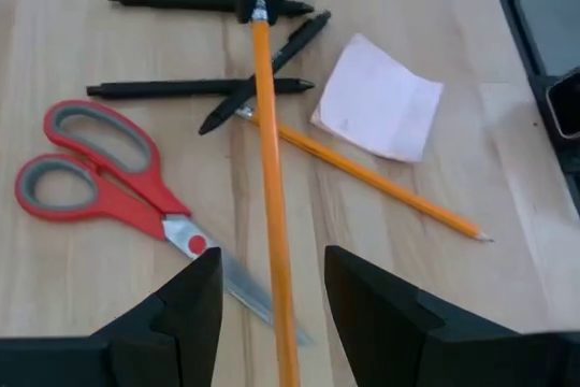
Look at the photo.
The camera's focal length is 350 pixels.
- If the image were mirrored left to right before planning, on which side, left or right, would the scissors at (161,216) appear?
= right
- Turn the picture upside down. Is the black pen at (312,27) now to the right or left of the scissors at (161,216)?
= left
